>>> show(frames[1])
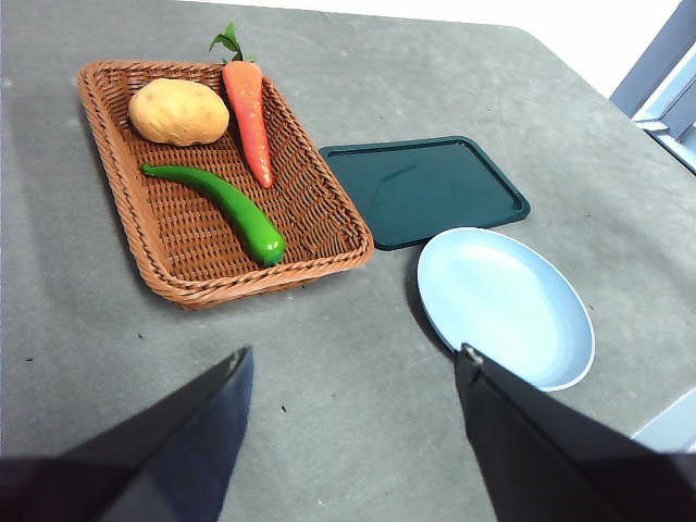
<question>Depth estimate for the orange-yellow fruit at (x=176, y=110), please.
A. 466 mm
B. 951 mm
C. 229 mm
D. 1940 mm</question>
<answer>A</answer>
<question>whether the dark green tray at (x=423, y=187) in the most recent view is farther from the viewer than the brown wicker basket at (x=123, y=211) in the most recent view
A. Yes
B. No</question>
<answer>A</answer>
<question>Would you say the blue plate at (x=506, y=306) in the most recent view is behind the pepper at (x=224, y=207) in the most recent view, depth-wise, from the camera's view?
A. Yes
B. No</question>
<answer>A</answer>
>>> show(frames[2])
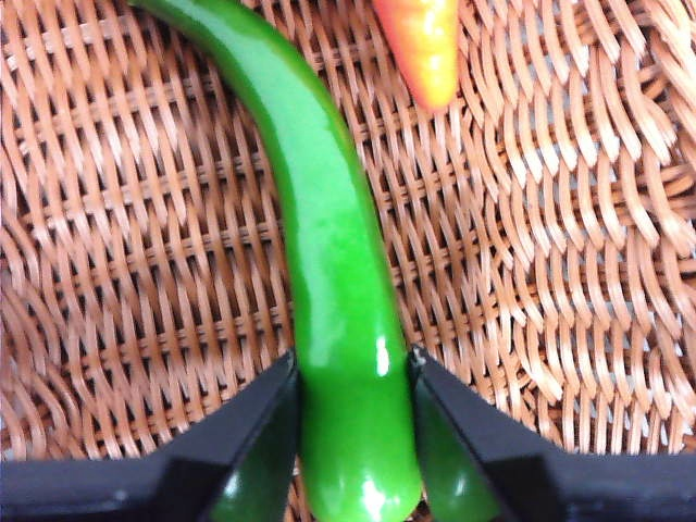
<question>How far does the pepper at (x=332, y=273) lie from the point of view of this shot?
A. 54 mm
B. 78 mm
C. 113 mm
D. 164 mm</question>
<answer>C</answer>
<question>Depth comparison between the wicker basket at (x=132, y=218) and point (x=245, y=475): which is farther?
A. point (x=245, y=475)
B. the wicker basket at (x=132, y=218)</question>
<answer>B</answer>
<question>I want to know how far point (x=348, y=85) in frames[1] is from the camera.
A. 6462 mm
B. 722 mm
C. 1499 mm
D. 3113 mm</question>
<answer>B</answer>
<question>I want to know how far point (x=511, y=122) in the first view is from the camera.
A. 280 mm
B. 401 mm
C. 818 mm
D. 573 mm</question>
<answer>C</answer>
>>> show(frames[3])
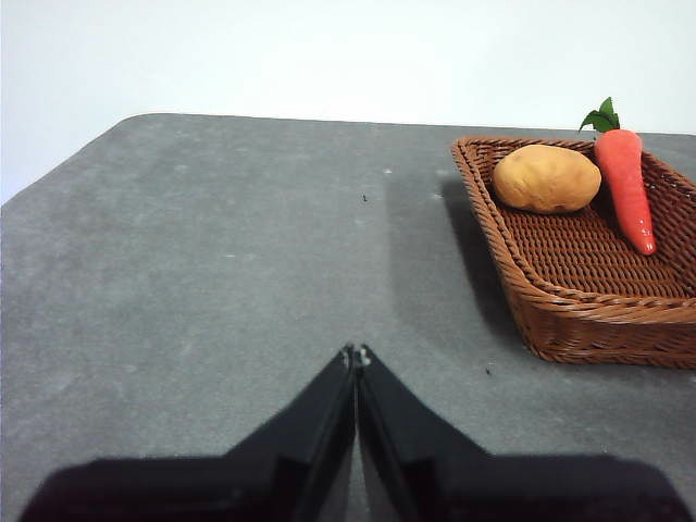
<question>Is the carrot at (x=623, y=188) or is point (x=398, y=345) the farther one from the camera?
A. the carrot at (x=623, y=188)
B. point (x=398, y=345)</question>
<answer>A</answer>
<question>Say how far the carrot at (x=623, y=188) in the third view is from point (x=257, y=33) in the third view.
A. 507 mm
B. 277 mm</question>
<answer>A</answer>
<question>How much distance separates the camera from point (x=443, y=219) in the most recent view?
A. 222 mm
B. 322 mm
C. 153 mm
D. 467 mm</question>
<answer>D</answer>
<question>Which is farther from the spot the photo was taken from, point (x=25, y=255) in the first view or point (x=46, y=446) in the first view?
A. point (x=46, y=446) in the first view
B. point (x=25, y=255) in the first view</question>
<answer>B</answer>
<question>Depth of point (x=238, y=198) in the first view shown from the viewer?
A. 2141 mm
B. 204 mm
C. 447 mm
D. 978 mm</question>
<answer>C</answer>
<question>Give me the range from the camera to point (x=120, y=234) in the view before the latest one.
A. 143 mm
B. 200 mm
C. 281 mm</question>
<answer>A</answer>
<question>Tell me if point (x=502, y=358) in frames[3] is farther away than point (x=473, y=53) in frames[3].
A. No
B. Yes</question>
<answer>A</answer>
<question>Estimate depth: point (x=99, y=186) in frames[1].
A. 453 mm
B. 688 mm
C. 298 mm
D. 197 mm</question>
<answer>A</answer>
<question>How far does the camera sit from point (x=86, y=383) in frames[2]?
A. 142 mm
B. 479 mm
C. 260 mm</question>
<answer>A</answer>
